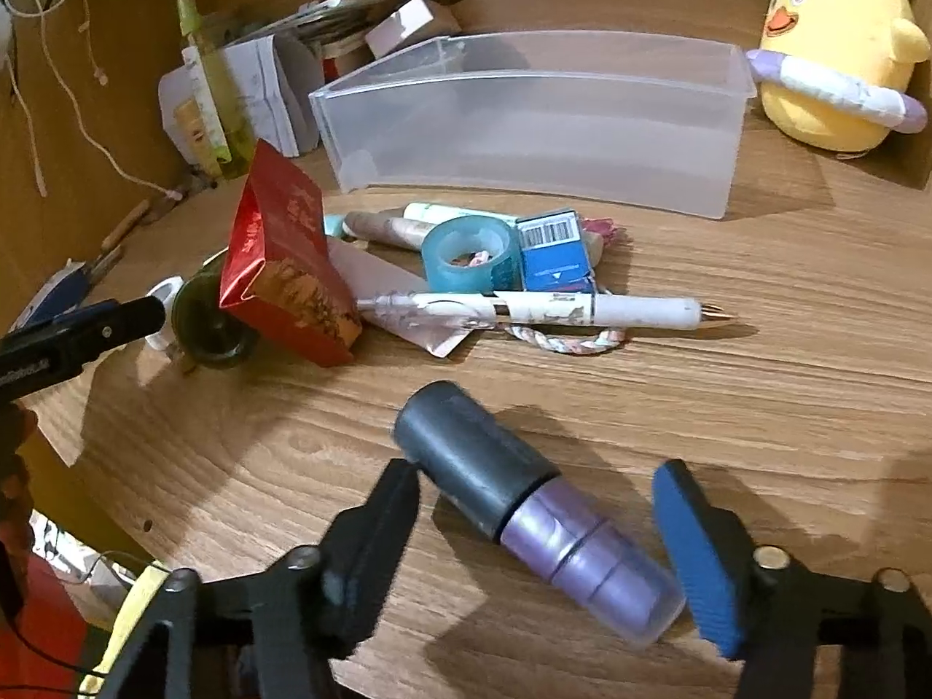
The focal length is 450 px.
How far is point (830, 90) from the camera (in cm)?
19.8
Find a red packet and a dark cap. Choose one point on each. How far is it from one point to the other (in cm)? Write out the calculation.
Red packet: at (280, 282), depth ≈ 13.5 cm
Dark cap: at (446, 434), depth ≈ 11.2 cm
Gap across the image ≈ 7.8 cm
Depth gap = 13.5 − 11.2 = 2.3 cm
Total distance = √(gap across the image² + depth gap²) = √(7.8² + 2.3²) = 8.1 cm
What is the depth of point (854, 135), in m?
0.232
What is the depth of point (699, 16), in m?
0.319
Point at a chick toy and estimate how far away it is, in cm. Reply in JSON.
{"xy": [839, 52], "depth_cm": 19.4}
